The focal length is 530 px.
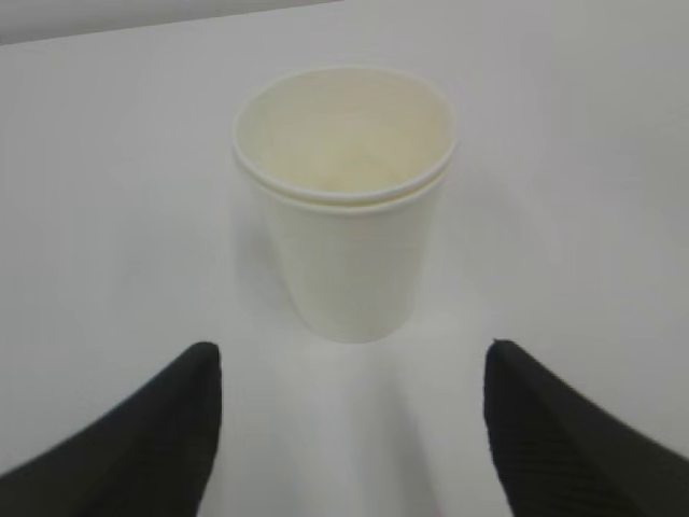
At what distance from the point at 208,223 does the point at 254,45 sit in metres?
0.19

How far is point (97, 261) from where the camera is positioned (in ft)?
0.78

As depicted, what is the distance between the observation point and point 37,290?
228 mm

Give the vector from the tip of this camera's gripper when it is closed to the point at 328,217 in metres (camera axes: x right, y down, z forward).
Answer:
(-0.007, -0.038, 0.026)

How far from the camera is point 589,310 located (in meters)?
0.21

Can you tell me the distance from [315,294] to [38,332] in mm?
116

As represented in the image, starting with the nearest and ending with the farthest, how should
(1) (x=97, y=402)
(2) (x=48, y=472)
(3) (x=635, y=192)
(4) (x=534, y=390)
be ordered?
(2) (x=48, y=472), (4) (x=534, y=390), (1) (x=97, y=402), (3) (x=635, y=192)

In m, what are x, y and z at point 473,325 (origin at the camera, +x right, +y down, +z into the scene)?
(0.050, 0.033, 0.205)

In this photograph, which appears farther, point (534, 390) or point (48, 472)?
point (534, 390)

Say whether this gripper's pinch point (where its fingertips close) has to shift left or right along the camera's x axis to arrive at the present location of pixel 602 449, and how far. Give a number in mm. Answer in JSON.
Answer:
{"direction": "right", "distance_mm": 34}

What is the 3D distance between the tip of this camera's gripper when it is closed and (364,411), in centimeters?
6.7

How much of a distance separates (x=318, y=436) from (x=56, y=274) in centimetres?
14.0

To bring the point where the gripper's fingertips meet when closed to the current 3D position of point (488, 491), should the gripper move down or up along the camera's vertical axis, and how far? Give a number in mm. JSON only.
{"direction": "down", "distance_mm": 44}

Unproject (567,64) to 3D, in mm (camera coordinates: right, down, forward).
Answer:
(144, -114, 345)

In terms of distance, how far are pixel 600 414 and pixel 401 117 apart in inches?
5.01

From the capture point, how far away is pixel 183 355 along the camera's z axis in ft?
0.36

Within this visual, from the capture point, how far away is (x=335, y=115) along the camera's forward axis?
0.20 m

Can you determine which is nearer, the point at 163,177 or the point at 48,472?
the point at 48,472

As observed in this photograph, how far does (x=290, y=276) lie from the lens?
187 millimetres

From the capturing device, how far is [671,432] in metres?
0.17

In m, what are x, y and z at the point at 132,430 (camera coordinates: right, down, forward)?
(-0.032, 0.029, 0.082)

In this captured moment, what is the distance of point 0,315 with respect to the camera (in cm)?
21.9

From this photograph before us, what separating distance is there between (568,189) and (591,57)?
14.1 centimetres

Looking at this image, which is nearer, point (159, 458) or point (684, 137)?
point (159, 458)

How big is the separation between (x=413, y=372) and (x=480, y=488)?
4.4cm

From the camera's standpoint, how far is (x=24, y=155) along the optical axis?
29.9 centimetres

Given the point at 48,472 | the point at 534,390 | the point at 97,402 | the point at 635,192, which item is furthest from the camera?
the point at 635,192
